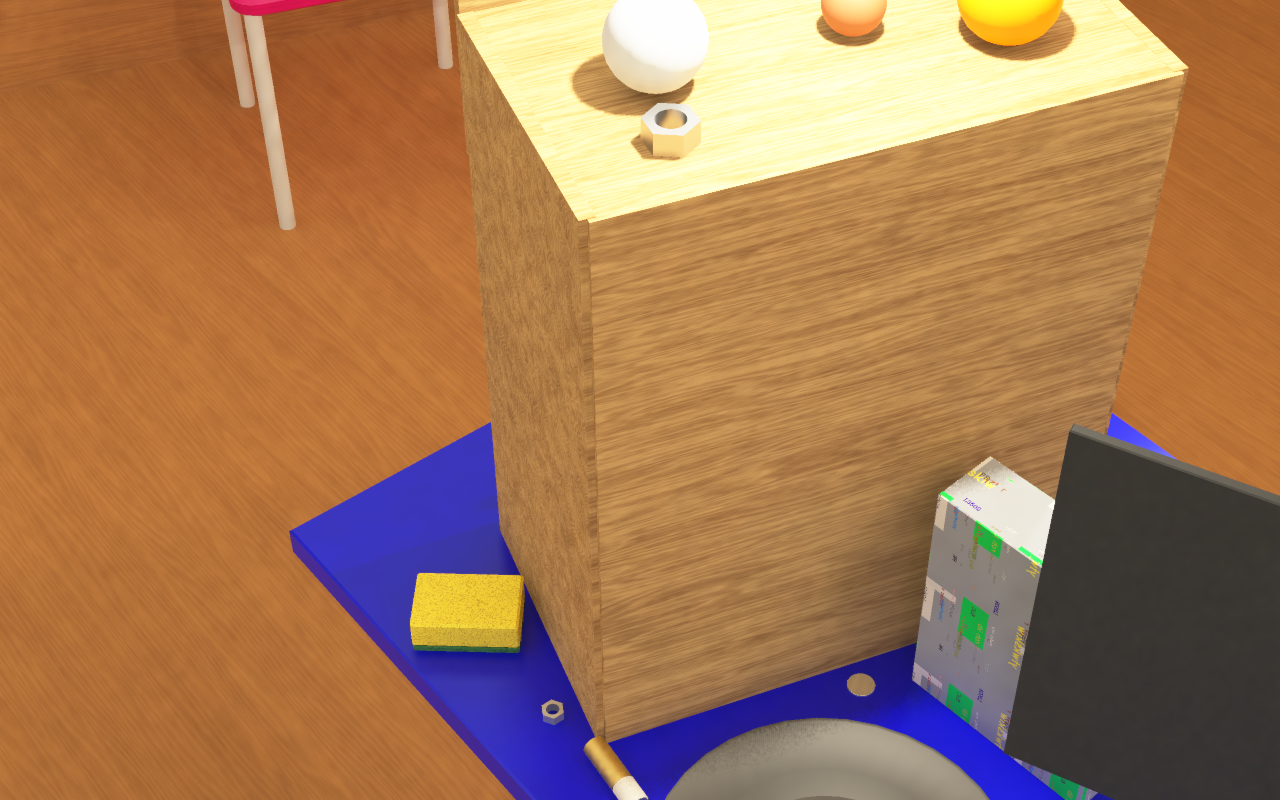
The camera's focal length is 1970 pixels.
[request] How far does the battery at <613, 770> lie from the point of view of this shot?
[reply] around 147 centimetres
[request] Tell me how far into the scene the ball at <655, 43> sits, measured from the camera.
[reply] around 120 centimetres
[request] In this image, is the spot at pixel <826, 661> over 400 centimetres away from the camera?
[reply] no
[request] Distance from the nut at <553, 717> to the battery at <613, 770>?
[reply] around 7 centimetres
[request] Estimate the distance that separates the spot at pixel <265, 289> and the ball at <655, 43>.
[reply] around 219 centimetres
[request] The nut at <553, 717> is how far from the camera?
[reply] around 151 centimetres
[request] How far is the spot at pixel <1118, 679> located from the spot at pixel <826, 661>?
[reply] around 31 centimetres
[request] Give me the direct distance from the spot at pixel <478, 94> to the spot at pixel <802, 104>.
[reply] around 22 centimetres
